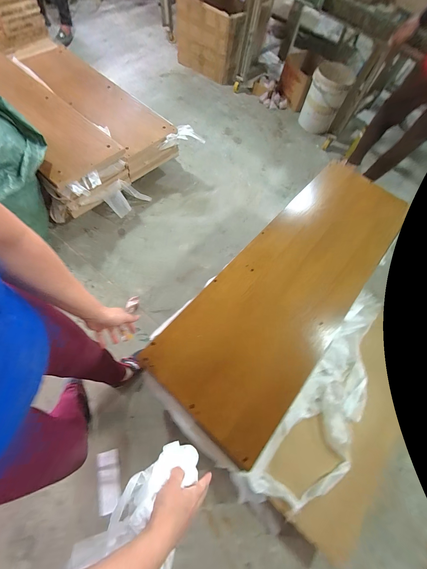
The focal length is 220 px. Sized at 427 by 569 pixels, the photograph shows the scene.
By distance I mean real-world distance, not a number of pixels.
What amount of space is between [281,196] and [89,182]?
1.270m

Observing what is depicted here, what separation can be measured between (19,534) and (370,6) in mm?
3085

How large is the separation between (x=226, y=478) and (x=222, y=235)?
1.238 metres

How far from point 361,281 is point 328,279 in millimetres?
126

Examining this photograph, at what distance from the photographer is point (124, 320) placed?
53.3 cm

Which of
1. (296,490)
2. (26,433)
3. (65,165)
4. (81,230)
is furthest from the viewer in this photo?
(81,230)

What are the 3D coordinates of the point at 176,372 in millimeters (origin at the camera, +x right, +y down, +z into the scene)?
(-102, 242, 616)

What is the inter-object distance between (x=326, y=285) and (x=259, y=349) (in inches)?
12.98

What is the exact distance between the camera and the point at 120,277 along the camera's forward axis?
50.83 inches

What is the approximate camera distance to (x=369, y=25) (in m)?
1.394

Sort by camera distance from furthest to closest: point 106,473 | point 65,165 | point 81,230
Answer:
point 81,230 → point 65,165 → point 106,473

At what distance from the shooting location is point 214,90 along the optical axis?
2.000 m

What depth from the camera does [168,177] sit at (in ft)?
5.186

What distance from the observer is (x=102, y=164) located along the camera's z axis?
1104mm

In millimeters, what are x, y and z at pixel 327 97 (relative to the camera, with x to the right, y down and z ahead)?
(866, -1422, 1701)

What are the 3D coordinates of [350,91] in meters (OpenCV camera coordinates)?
(1.016, -1.434, 1.662)

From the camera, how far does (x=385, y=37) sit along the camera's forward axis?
4.623ft

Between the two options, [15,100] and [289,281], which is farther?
[15,100]

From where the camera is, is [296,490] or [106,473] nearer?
[296,490]

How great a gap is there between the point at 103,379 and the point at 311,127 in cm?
243.5

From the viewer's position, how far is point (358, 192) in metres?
0.946

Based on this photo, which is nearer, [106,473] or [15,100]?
[106,473]

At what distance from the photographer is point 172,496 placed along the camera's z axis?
35.7cm
